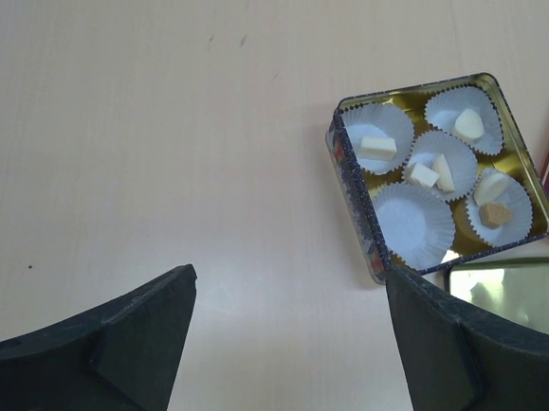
[request] Could you tell me the width of the small tan chocolate?
[reply] 2.7 cm wide.
